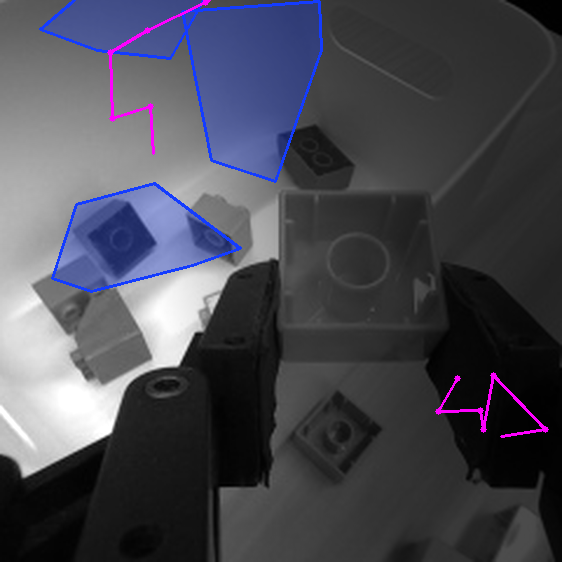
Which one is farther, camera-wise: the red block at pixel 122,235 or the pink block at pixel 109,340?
For the red block at pixel 122,235 versus the pink block at pixel 109,340, the deeper object is the red block.
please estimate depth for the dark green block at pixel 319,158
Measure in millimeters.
The dark green block at pixel 319,158 appears at a camera distance of 334 mm.
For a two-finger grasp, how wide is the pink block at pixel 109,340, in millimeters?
The true width of the pink block at pixel 109,340 is 33 mm.
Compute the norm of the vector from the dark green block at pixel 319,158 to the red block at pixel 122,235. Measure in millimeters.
Going straight from the dark green block at pixel 319,158 to the red block at pixel 122,235 covers 132 mm.
